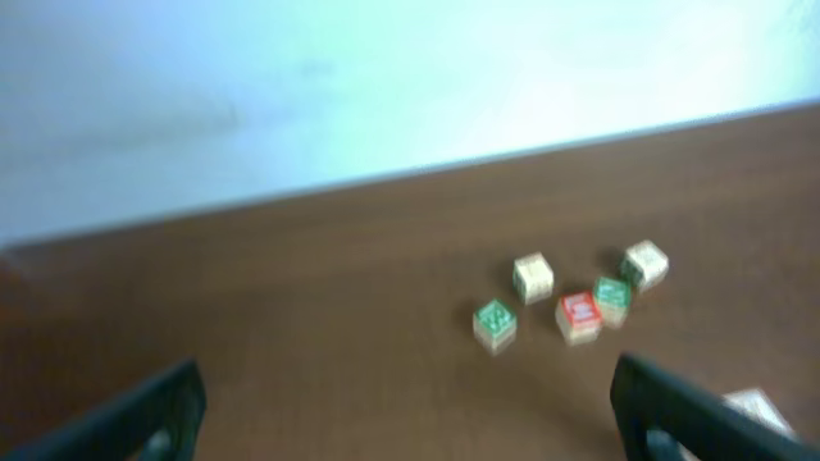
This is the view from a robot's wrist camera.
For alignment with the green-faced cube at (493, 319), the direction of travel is right.
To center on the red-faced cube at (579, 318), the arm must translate right.
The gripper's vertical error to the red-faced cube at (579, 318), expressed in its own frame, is 16.8 centimetres down.
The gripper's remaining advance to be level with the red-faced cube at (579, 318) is 23.7 centimetres.
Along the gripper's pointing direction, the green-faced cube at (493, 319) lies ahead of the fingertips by 24.5 centimetres.
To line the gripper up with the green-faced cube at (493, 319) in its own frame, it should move 7.8 centimetres to the right and 17.5 centimetres down.
